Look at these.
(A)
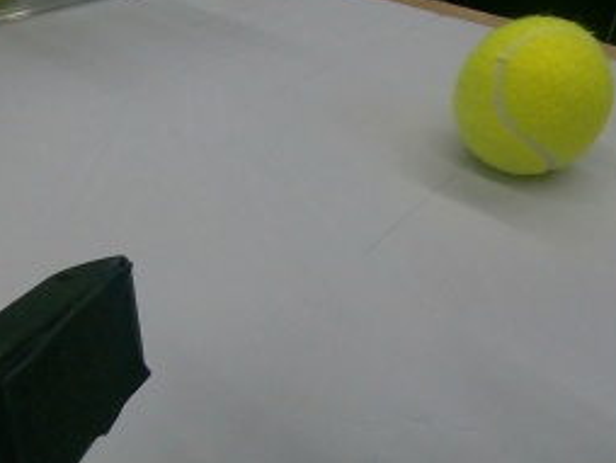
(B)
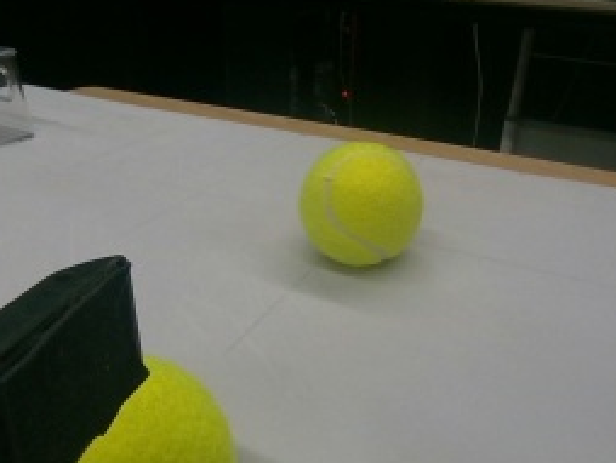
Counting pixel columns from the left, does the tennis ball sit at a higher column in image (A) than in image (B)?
Yes
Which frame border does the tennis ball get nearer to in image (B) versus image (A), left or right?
Left
